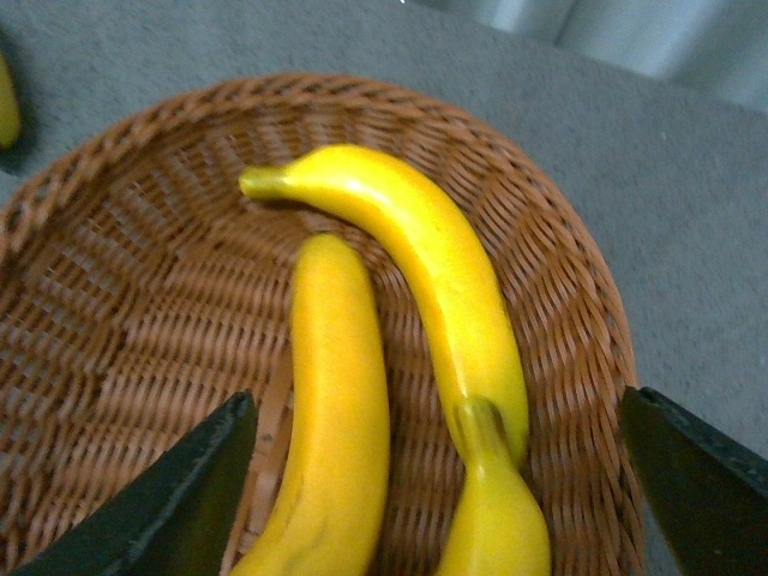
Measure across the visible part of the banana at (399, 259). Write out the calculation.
True span ≈ 16.3 cm
Endpoints: (310, 152), (527, 412)
Span in the image = √((527 - 310)² + (412 - 152)²) = 339 px
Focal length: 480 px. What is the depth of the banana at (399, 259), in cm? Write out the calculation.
Depth = focal length × true span / span in the image = 480 × 16.3 / 339 = 23.1 cm
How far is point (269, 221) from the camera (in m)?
0.26
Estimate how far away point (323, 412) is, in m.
0.17
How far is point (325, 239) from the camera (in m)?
0.21
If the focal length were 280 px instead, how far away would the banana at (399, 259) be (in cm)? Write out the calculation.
Depth = focal length × true span / span in the image = 280 × 16.3 / 339 = 13.5 cm
